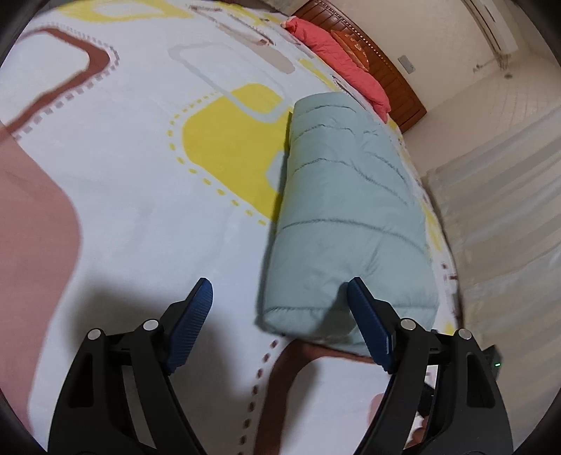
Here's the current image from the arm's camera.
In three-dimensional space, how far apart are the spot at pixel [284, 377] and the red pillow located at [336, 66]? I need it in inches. 53.4 in.
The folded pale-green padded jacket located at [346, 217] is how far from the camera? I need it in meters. 0.134 m.
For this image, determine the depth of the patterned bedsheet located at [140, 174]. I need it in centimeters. 10.7 cm.
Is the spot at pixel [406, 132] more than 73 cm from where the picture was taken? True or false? True.
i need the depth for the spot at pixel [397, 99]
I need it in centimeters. 140.0 cm.
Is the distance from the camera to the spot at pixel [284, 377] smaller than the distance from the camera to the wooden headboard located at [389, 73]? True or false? True.
